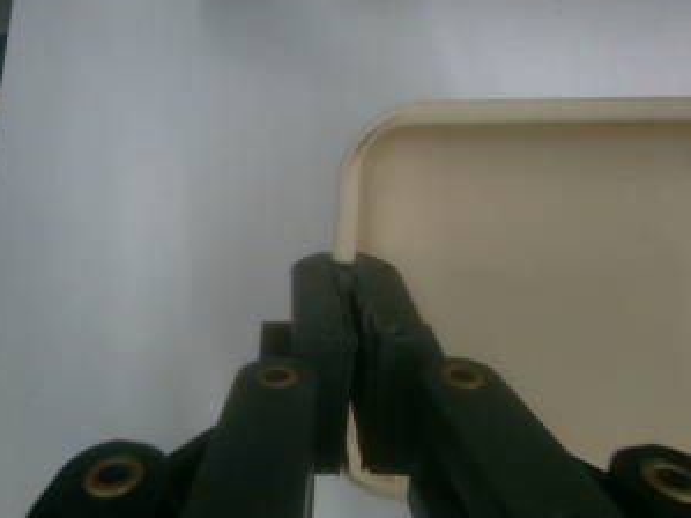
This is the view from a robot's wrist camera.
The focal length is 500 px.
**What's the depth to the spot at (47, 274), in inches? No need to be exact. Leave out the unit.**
7

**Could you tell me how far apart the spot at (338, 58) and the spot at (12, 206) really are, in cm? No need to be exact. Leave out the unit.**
16

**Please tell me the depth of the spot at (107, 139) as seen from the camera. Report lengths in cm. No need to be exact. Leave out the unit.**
20

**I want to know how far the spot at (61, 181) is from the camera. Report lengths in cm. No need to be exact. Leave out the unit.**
19

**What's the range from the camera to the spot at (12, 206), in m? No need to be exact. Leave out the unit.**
0.18

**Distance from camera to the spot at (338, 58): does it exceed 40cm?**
No.

